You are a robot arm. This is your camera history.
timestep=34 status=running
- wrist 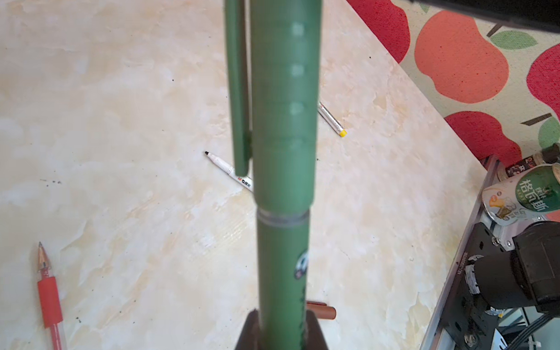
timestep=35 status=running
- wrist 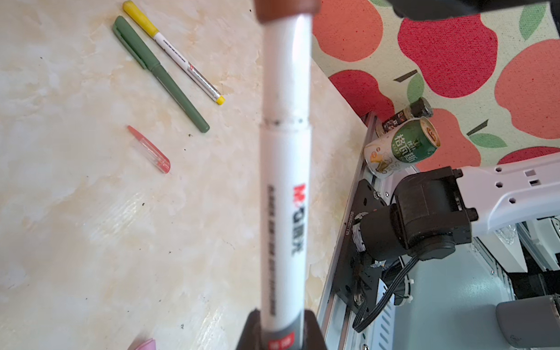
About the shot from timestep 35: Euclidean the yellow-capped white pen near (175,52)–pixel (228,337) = 0.277m
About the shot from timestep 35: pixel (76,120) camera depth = 0.251m
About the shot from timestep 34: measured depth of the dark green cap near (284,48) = 0.049m
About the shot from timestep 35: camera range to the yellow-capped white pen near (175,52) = 0.338m
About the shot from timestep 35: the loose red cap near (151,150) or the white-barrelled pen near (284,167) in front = the white-barrelled pen
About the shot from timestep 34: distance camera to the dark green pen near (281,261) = 0.066m
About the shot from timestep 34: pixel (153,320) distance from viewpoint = 0.249m
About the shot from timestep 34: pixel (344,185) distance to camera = 0.402m
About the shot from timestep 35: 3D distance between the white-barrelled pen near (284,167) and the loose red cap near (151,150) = 0.260m
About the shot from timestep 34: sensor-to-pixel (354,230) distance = 0.381m
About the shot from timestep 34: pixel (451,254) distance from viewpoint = 0.448m
